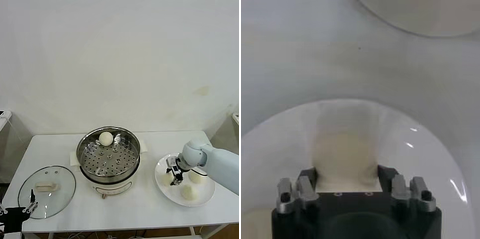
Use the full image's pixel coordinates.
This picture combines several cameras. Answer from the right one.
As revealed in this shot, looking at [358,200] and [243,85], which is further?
[243,85]

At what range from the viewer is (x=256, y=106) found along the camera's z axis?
22.3 cm

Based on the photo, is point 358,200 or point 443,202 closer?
point 358,200

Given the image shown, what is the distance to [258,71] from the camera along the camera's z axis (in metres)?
0.224

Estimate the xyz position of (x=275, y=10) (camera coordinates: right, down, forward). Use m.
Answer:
(-0.094, -0.121, 0.232)

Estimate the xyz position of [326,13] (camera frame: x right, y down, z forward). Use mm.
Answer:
(-39, -123, 247)

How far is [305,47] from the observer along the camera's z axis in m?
0.239

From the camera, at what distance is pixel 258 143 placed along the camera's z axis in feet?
0.686

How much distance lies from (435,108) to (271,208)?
22.5 cm

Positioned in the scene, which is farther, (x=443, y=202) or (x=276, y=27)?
(x=443, y=202)

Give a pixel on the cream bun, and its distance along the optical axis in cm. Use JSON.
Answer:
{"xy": [345, 154], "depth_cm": 23.1}

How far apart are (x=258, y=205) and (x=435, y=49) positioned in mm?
278

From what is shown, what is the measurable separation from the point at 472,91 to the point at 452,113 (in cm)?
4.2

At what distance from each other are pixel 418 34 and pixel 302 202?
0.234 m

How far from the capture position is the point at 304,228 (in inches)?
5.07

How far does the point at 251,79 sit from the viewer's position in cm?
22.2

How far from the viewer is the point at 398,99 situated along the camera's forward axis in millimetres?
268

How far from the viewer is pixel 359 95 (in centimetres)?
25.4
